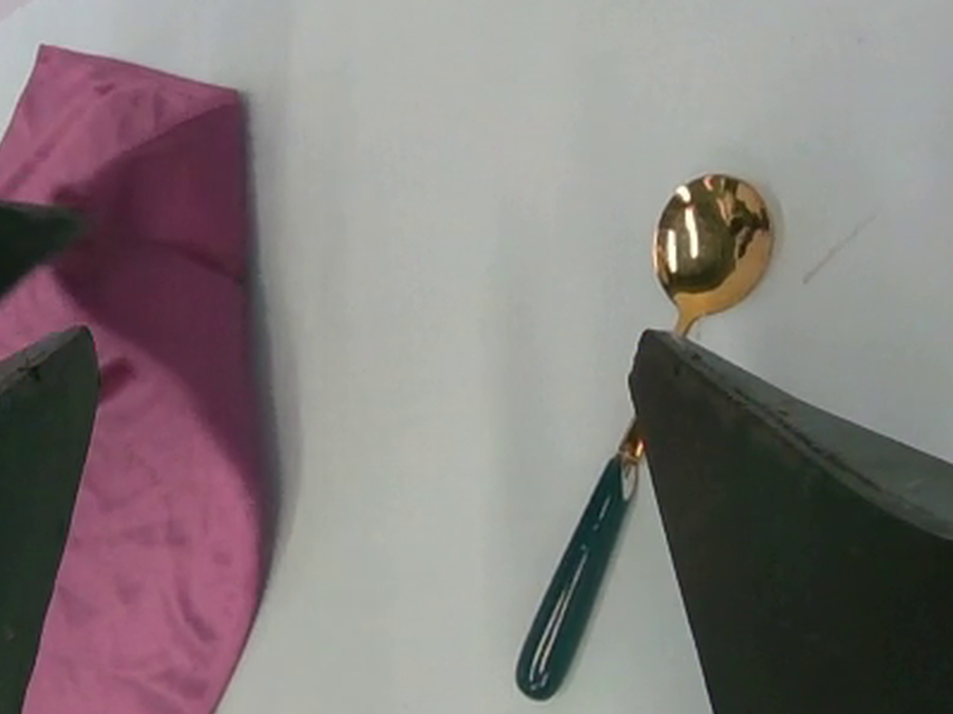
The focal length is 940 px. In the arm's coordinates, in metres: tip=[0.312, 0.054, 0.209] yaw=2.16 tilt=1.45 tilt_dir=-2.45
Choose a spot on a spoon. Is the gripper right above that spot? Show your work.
Spoon: at (712, 237)
Going straight down, the gripper lands at: (787, 541)
Error right in the image ≈ 0.004 m
Error up in the image ≈ 0.092 m
Image right, in the arm's axes = (cos(yaw), sin(yaw)) = (cos(2.16), sin(2.16)) = (-0.556, 0.831)
Image up, in the arm's axes = (-sin(yaw), cos(yaw)) = (-0.831, -0.556)
Move = error right × image right + error up × image up = 0.004 × (-0.556, 0.831) + 0.092 × (-0.831, -0.556) = (-0.079, -0.048) m
Goal = tip + move = (0.312, 0.054) + (-0.079, -0.048) = (0.233, 0.006) m
Length of the move = √((-0.079)² + (-0.048)²) = 0.092 m
Lined up (within 0.02 m)? 0.092 ≥ 0.02, so no
